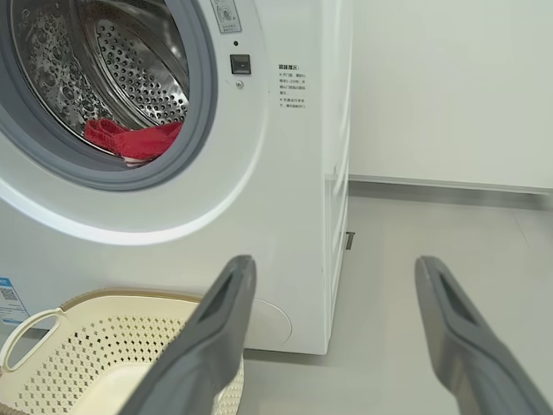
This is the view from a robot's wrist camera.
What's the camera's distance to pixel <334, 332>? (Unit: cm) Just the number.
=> 71.1
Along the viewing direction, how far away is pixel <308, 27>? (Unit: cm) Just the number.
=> 41.8
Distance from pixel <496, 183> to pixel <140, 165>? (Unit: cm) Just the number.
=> 88.2
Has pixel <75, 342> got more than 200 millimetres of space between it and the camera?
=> Yes.
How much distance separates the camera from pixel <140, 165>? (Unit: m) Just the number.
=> 0.598
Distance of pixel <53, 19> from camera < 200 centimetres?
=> Yes.
